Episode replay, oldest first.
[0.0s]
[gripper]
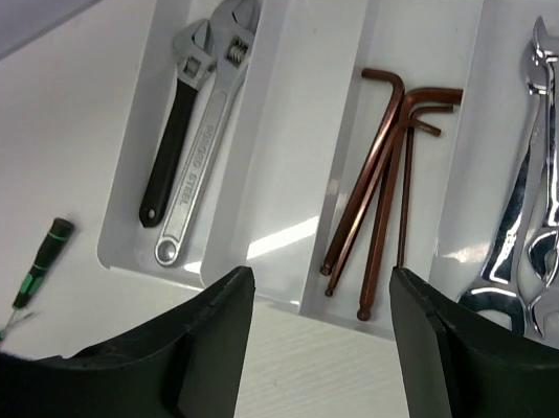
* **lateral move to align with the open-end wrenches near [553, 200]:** Right by 15 centimeters
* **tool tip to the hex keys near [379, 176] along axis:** 14 centimeters
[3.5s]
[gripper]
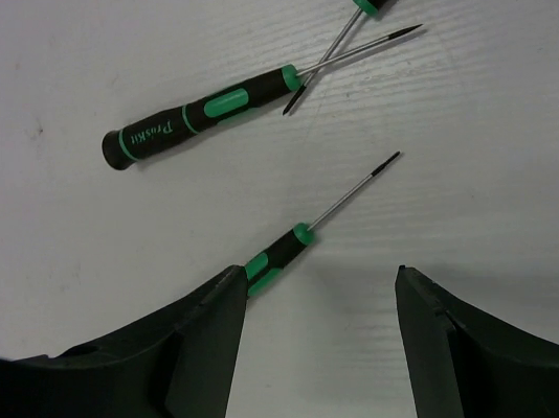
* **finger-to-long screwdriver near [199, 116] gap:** 8 centimeters
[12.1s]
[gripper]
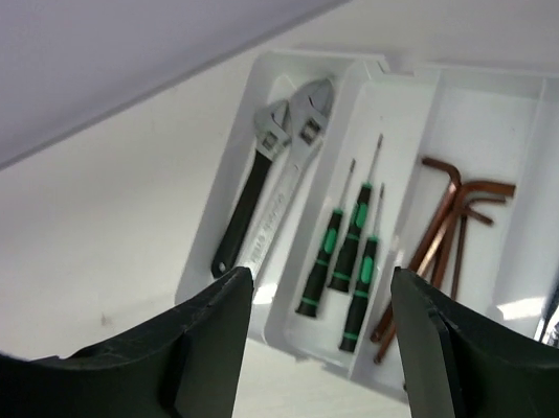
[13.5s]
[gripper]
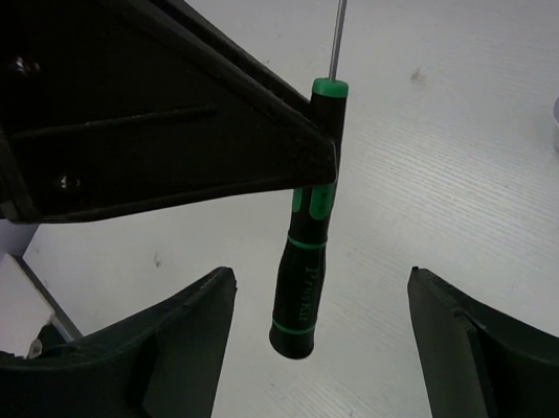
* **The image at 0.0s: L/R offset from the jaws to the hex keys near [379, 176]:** Right by 4 centimeters
